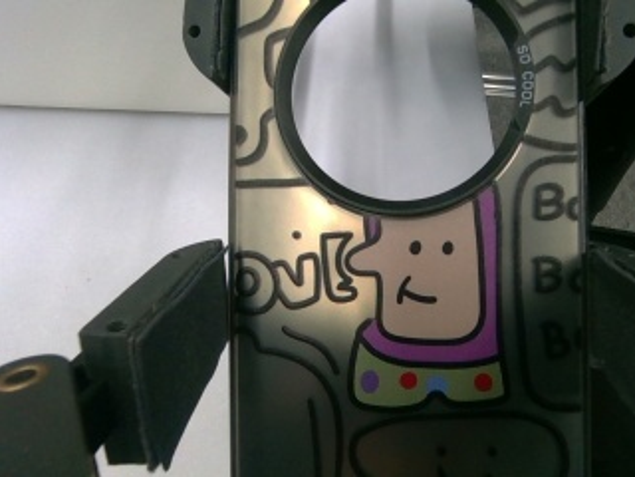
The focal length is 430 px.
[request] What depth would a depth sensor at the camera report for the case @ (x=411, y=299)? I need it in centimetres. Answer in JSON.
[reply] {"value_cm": 8.6}
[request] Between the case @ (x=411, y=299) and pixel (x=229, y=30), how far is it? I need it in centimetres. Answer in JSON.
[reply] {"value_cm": 7.0}
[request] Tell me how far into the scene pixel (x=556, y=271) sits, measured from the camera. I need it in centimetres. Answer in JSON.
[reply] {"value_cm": 8.2}
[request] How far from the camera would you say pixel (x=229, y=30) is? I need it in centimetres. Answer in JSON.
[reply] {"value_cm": 9.7}
